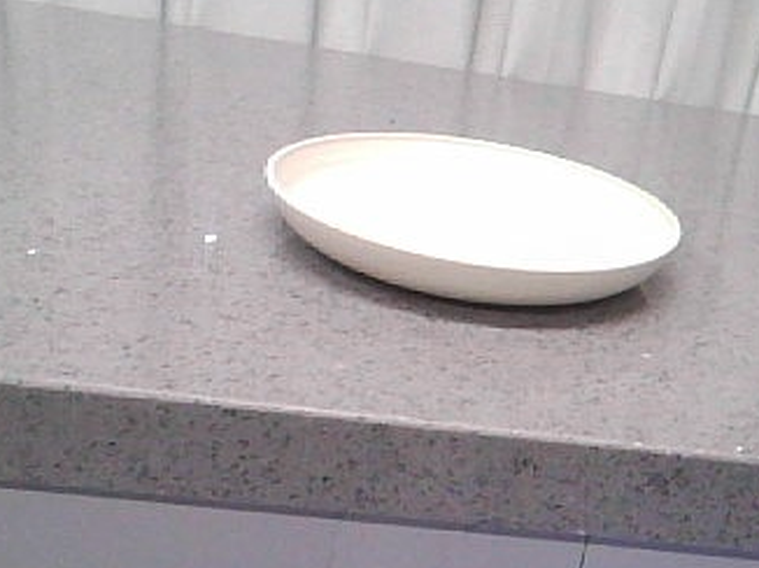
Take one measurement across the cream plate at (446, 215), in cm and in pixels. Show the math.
True size ≈ 18.9 cm
Opposite edges: (267, 180), (668, 260)
Apparent size = √((668 - 267)² + (260 - 180)²) = 409 px
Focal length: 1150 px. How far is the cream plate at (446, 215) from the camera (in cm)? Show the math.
Depth = focal length × true size / apparent size = 1150 × 18.9 / 409 = 53.1 cm
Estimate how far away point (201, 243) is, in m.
0.507
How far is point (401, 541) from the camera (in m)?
0.421
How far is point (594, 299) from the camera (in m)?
0.517
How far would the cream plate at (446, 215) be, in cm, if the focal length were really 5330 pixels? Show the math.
Depth = focal length × true size / apparent size = 5330 × 18.9 / 409 = 246.3 cm
